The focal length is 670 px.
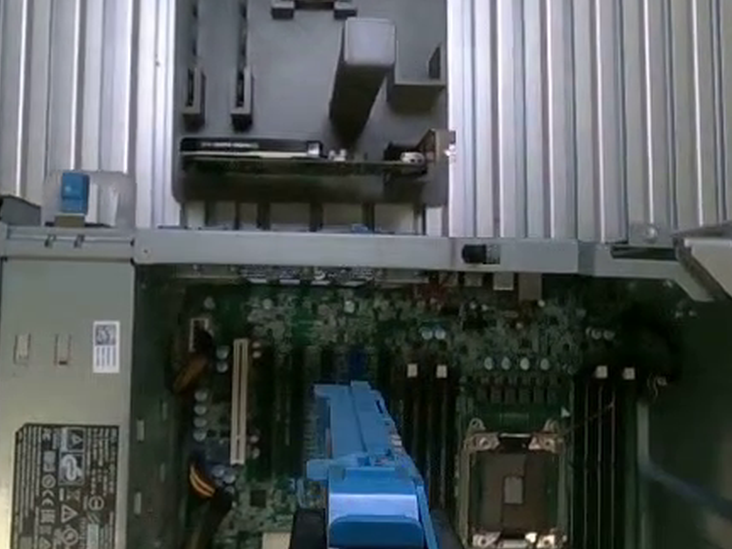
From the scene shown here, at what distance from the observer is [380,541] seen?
111mm

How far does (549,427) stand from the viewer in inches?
19.40

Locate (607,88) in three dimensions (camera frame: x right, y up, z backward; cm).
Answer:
(18.7, 14.4, -53.0)

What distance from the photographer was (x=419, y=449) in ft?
1.574

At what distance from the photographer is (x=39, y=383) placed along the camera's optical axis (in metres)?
0.314

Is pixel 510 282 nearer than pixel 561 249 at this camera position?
No

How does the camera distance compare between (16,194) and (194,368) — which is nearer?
(194,368)

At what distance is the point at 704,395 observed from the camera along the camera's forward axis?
42.3 cm

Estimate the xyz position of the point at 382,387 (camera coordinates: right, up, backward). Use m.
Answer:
(0.011, -0.080, -0.476)

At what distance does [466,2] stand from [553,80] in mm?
90

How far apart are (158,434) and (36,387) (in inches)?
3.38

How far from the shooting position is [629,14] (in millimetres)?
537

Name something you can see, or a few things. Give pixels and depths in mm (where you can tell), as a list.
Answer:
- motherboard (339, 351): 479 mm
- disk (371, 485)

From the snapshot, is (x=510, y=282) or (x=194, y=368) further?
(x=510, y=282)

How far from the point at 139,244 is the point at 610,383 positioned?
1.147 ft

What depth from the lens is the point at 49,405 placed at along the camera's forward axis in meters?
0.315

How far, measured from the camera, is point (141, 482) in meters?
0.344

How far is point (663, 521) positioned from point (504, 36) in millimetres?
371
